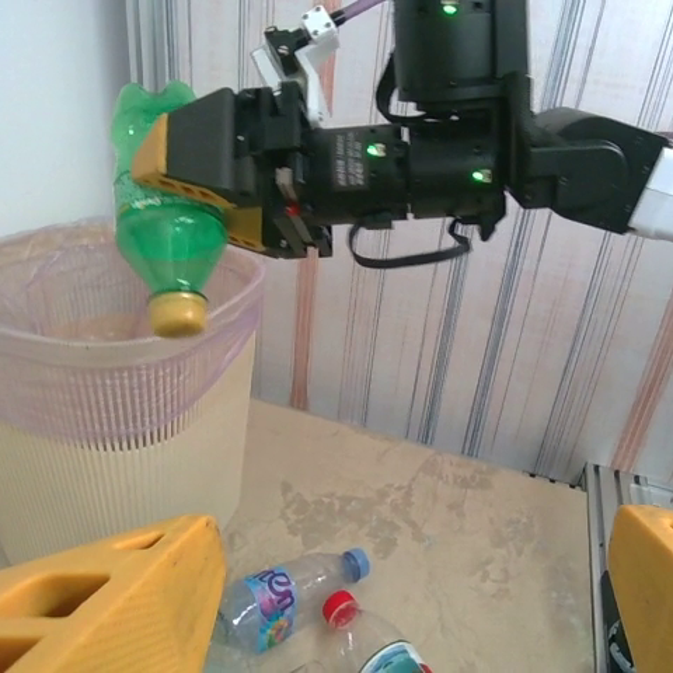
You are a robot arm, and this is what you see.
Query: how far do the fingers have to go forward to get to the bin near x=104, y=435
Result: about 26.8 centimeters
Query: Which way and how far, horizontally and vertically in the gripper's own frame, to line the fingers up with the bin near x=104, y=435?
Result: 23.4 centimeters to the left, 18.1 centimeters down
